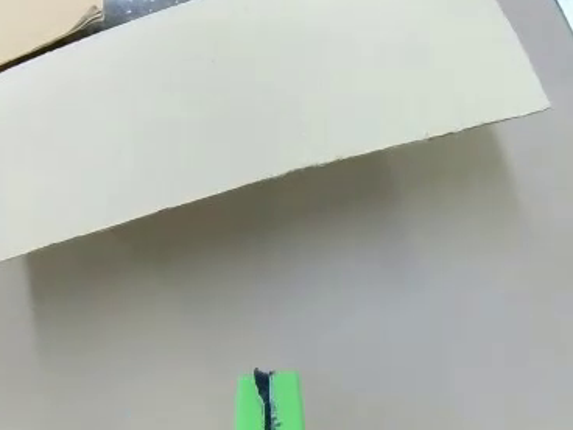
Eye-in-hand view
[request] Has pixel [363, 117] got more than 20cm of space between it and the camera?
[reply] Yes
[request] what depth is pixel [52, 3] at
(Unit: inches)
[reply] 12.9in
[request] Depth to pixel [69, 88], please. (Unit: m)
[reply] 0.308m
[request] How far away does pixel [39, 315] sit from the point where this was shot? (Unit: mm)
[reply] 382mm
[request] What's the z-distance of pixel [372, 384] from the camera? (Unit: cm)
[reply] 34.7cm
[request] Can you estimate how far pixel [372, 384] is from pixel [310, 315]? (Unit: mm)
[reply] 60mm
